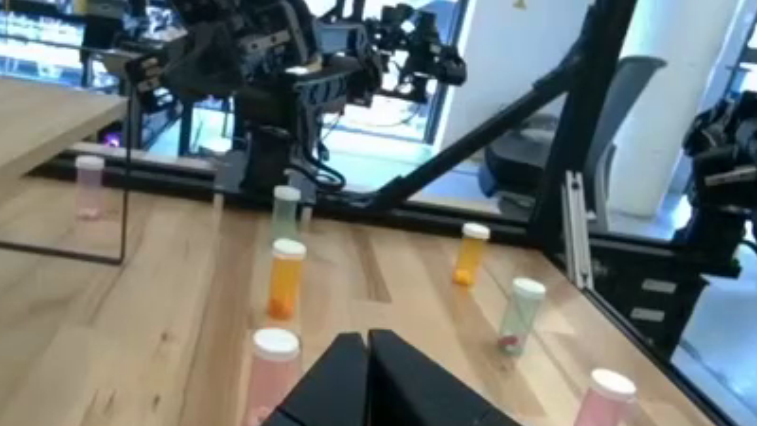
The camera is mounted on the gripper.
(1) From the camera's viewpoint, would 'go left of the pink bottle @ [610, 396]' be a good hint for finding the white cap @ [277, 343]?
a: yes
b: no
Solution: a
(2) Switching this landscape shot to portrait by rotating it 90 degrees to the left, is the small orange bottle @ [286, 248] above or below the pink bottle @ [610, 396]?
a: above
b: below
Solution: b
